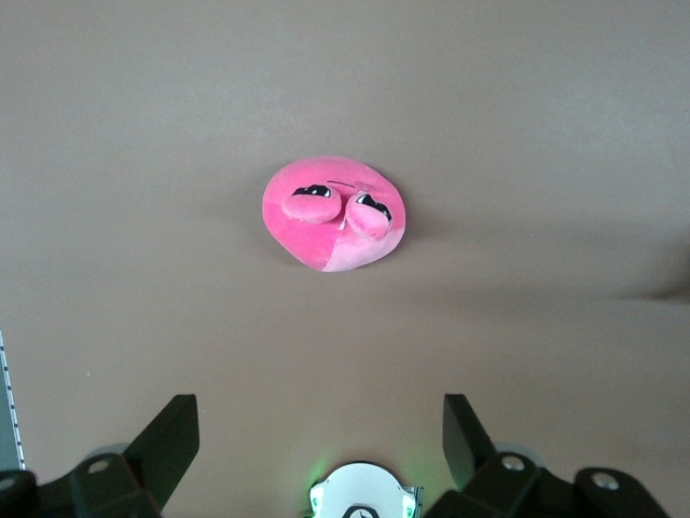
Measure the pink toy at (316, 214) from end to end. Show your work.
Real size ~ 18.4 cm
Opposite edges: (263, 214), (404, 214)
Apparent size = 404 - 263 = 141 px
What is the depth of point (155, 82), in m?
0.594
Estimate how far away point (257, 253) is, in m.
0.641
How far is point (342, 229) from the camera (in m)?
0.475
